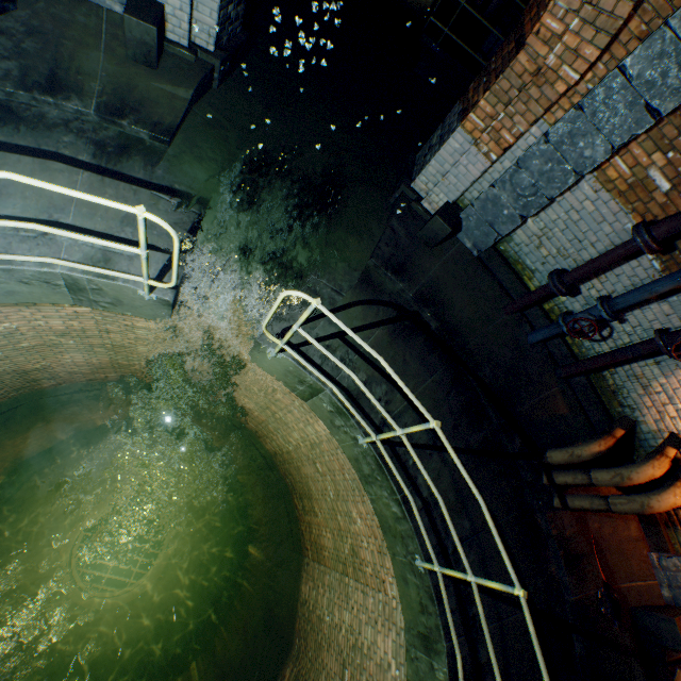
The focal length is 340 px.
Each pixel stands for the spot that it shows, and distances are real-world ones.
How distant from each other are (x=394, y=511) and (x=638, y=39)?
17.7 ft

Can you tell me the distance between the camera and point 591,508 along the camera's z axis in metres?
4.26

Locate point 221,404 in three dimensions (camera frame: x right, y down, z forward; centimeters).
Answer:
(-275, 149, 790)

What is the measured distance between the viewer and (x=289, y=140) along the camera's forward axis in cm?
544

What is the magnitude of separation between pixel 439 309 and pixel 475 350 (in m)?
0.81

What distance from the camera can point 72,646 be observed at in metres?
9.80

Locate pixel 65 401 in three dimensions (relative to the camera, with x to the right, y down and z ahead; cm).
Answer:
(-631, 140, 781)

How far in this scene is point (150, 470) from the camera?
39.7 ft

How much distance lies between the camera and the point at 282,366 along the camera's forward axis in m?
4.05

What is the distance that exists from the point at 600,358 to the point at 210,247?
5381 mm

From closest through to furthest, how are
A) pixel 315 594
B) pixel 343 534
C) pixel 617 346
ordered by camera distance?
pixel 617 346 → pixel 343 534 → pixel 315 594

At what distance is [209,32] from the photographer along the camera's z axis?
4.35m

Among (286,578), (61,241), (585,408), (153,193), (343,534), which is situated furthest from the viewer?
(286,578)

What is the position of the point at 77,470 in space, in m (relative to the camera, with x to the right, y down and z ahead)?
(-8.59, 4.25, 11.10)

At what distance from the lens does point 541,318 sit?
523 centimetres

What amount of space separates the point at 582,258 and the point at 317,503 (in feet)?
20.3

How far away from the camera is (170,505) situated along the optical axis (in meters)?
12.1

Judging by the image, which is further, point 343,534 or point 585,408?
point 343,534

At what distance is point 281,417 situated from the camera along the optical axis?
251 inches

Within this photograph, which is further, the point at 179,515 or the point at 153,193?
the point at 179,515

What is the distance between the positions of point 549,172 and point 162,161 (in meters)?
4.67

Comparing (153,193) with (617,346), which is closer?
(153,193)

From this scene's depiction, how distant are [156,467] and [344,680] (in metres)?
9.56
